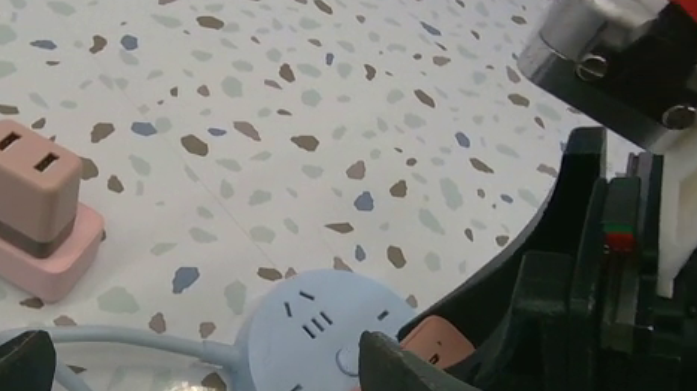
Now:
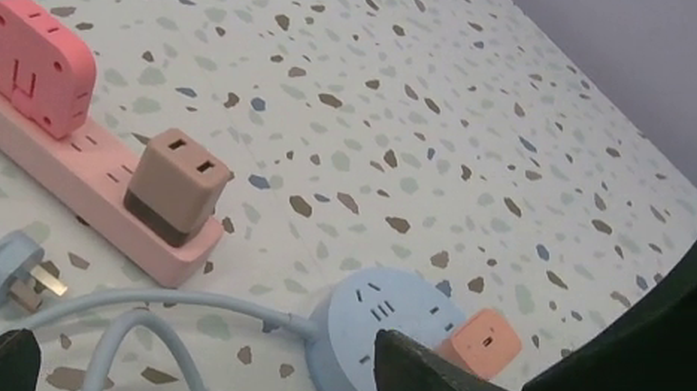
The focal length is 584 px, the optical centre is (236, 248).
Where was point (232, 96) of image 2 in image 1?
[97, 39]
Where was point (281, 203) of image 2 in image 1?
[172, 147]
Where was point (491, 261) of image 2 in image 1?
[411, 161]
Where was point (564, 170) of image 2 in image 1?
[472, 49]
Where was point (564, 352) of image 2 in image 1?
[500, 242]
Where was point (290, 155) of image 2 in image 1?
[174, 92]
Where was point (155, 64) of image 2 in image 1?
[2, 20]
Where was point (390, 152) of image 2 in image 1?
[285, 67]
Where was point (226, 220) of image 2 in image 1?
[112, 178]
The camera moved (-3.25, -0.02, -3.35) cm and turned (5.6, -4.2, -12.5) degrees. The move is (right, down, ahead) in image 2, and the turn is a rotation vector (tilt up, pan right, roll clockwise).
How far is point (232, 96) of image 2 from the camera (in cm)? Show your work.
In image 1: (97, 39)
Lens distortion: small
Corrected for the turn = (97, 39) rotated by (-5.6, 4.2, 12.5) degrees = (185, 84)
Disparity in x = 185 - 232 = -47 px
Pixels from centre = 185 - 236 = -51 px
Depth = (focal length · move right - pixels from centre · move ahead) / disparity = (584 · (-3.25) - (-51) · (-3.35)) / (-47) = (-1898 - 170.85) / (-47) = -2068.85 / (-47) = 44.0 cm
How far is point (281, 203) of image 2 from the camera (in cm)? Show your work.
In image 1: (172, 147)
Lens distortion: small
Corrected for the turn = (172, 147) rotated by (-5.6, 4.2, 12.5) degrees = (232, 198)
Disparity in x = 232 - 281 = -49 px
Pixels from centre = 232 - 236 = -4 px
Depth = (focal length · move right - pixels from centre · move ahead) / disparity = (584 · (-3.25) - (-4) · (-3.35)) / (-49) = (-1898 - 13.4) / (-49) = -1911.4 / (-49) = 39.0 cm
